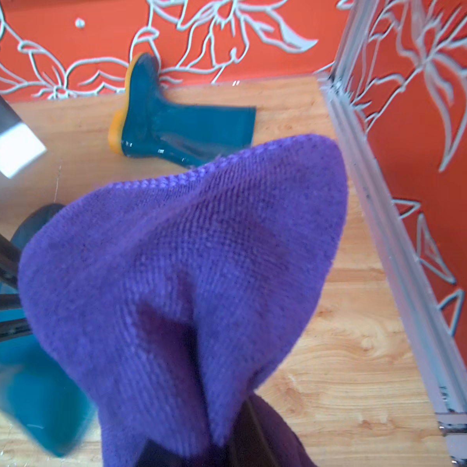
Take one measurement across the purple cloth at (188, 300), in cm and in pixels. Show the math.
Physical span ≈ 9.1 cm
Edges: (21, 300), (318, 300)
Span in the image = 318 − 21 = 297 px
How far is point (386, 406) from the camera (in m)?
0.31
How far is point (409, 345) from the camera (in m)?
0.34
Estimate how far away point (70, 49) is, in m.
0.57
